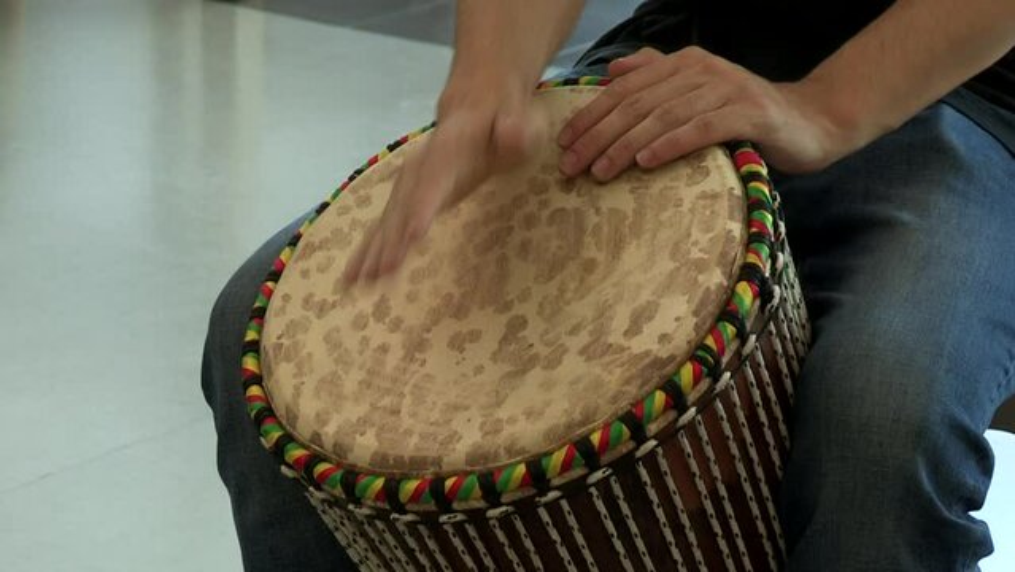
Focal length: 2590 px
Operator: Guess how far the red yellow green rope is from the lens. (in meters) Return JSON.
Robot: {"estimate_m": 1.63}
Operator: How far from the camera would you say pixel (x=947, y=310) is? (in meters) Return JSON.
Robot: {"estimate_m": 1.77}
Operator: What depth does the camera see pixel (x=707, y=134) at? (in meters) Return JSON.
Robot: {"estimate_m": 1.76}
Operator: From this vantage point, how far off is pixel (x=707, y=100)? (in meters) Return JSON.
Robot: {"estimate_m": 1.78}
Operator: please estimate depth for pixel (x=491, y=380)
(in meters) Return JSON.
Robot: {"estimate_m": 1.73}
